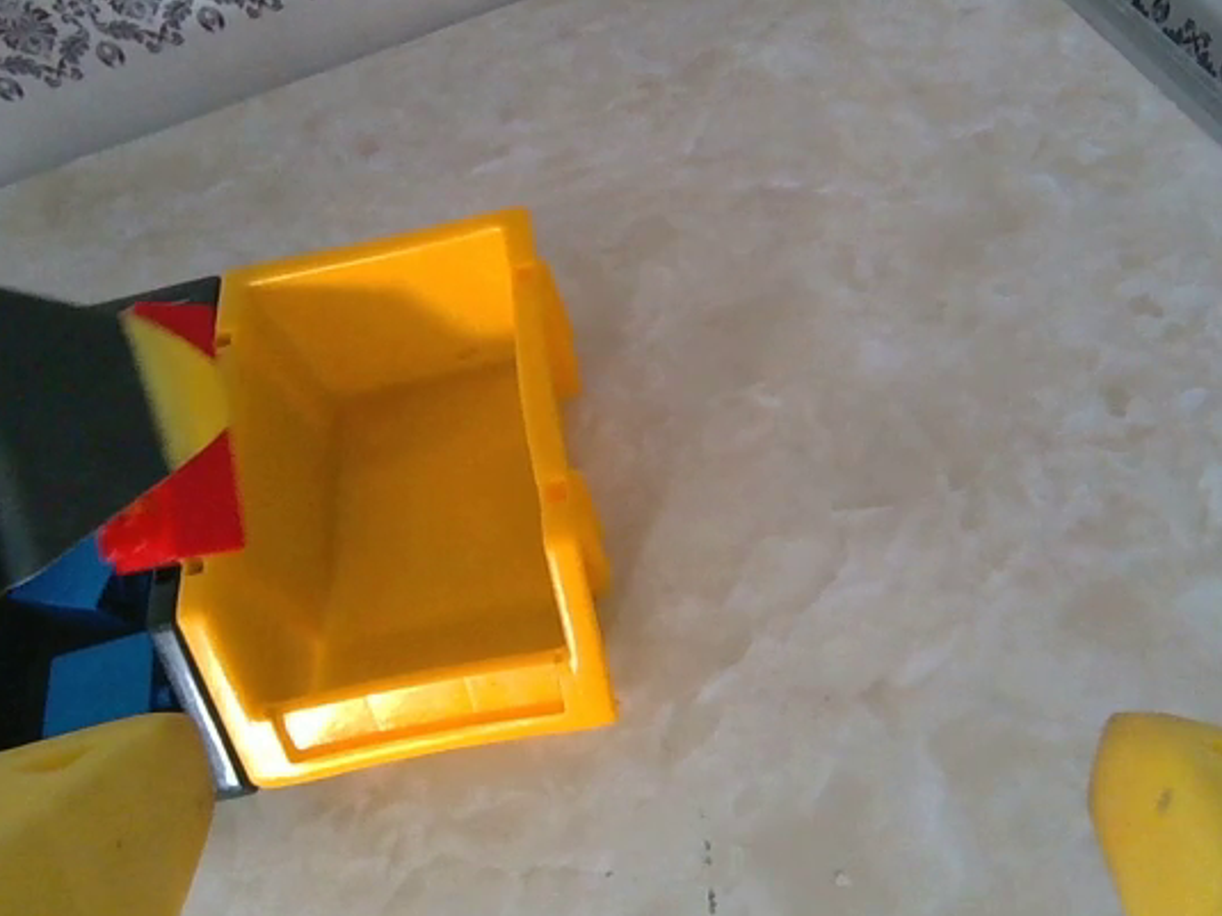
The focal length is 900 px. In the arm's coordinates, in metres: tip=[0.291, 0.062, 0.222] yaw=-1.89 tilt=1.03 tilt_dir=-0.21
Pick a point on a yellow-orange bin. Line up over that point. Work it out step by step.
Yellow-orange bin: pixel (400, 611)
Where the gripper would land: (774, 911)
Gap right in the image: about -0.133 m
Gap up in the image: about 0.102 m
Image right, in the arm's axes = (cos(yaw), sin(yaw)) = (cos(-1.89), sin(-1.89)) = (-0.314, -0.949)
Image up, in the arm's axes = (-sin(yaw), cos(yaw)) = (0.949, -0.314)
Move = gap right * image right + gap up * image up = -0.133 * (-0.314, -0.949) + 0.102 * (0.949, -0.314) = (0.139, 0.094) m
Target = tip + move = (0.291, 0.062) + (0.139, 0.094) = (0.430, 0.156) m
Distance to move = sqrt(0.139^2 + 0.094^2) = 0.168 m
Lined up before the move (within 0.02 m)? 0.168 >= 0.02, so no
